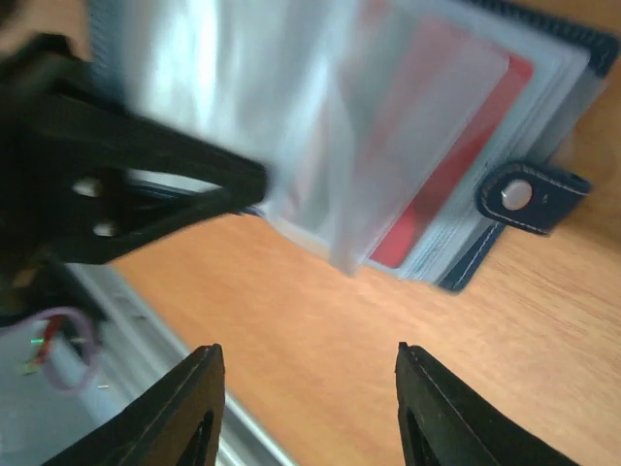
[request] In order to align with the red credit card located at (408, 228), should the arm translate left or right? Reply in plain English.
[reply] Right, that's it.
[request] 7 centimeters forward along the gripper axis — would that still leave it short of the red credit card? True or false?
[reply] false
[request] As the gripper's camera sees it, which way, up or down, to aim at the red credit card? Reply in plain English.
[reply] Needs to go up.
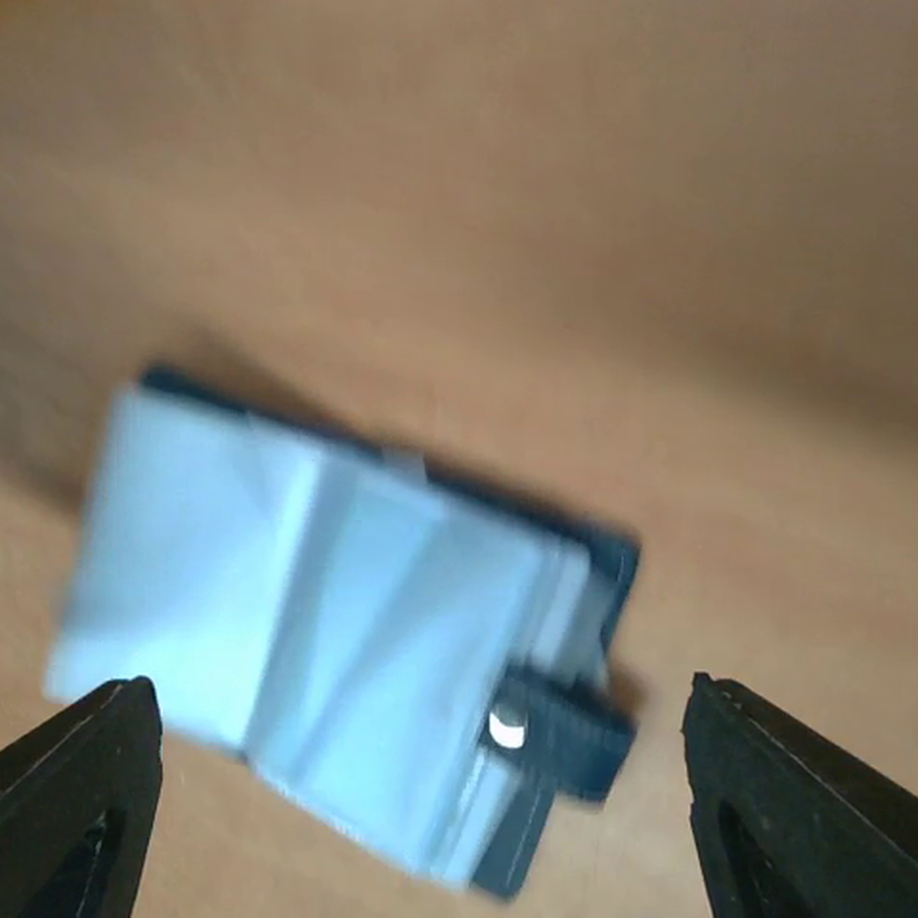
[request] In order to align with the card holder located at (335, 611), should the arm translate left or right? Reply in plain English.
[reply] Left, that's it.
